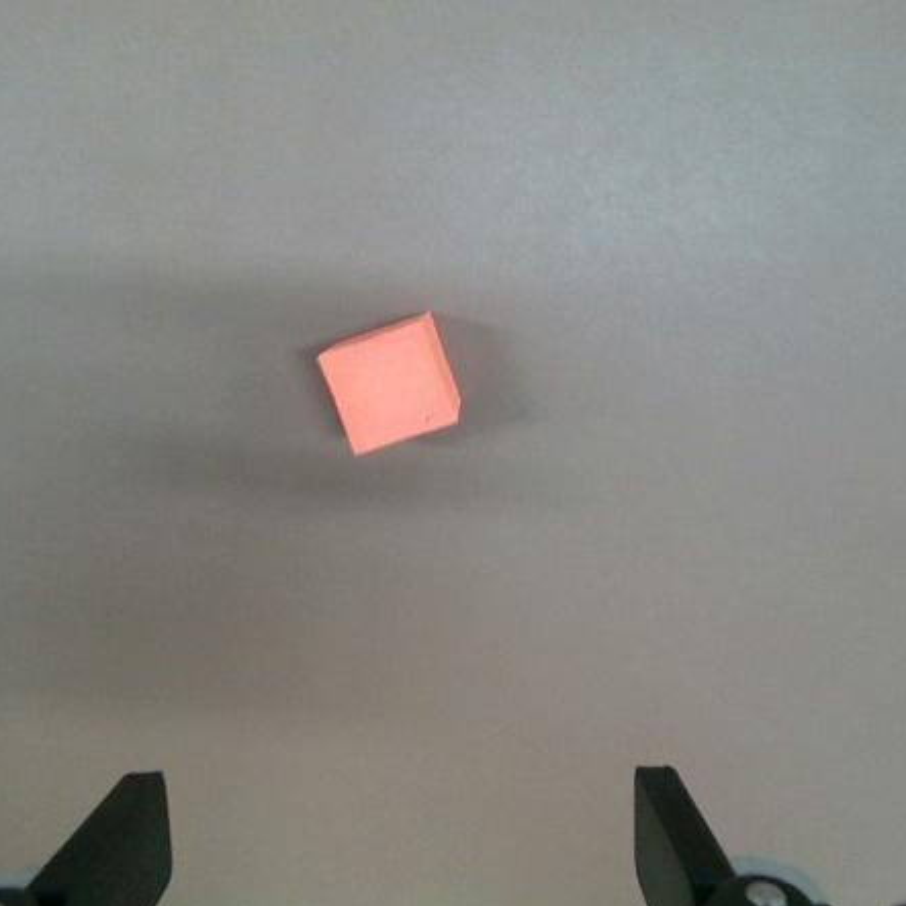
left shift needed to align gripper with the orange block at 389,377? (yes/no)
Yes
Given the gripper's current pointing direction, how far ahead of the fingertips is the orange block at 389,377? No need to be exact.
0.29 metres
